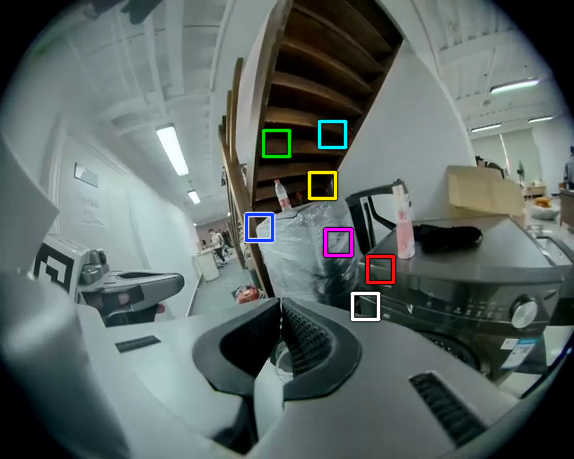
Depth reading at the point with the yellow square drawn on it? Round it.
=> 193 cm
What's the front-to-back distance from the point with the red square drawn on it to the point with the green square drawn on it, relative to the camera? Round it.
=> 75 cm
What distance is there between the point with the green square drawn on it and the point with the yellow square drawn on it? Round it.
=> 105 cm
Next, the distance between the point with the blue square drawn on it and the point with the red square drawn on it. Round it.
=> 85 cm
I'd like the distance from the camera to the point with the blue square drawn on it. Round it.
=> 103 cm
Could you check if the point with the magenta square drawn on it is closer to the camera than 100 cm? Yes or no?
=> Yes
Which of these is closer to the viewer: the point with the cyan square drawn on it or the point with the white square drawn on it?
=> The point with the white square drawn on it
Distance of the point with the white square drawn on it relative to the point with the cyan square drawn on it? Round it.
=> 155 cm
